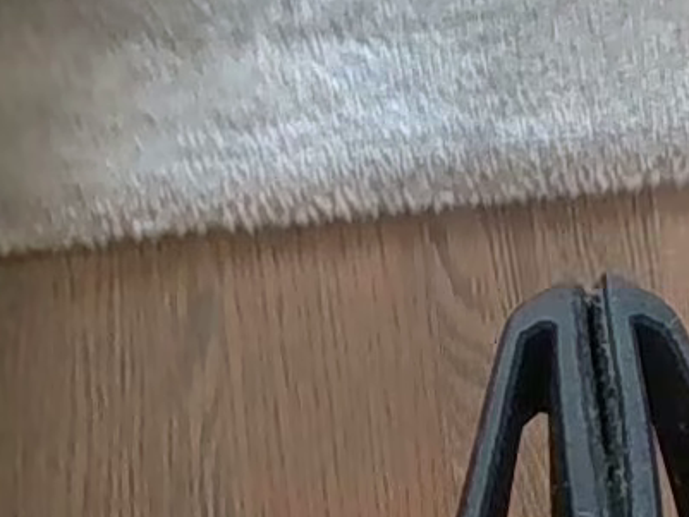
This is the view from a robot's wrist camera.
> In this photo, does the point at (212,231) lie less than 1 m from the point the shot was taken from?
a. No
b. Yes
b
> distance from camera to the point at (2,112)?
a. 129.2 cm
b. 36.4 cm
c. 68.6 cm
c
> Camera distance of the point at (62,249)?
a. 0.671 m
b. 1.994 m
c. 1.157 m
a
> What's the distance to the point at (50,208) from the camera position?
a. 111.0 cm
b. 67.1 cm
b
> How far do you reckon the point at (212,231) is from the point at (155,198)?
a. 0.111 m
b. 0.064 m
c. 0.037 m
c
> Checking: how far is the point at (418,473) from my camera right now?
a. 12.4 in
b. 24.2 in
b
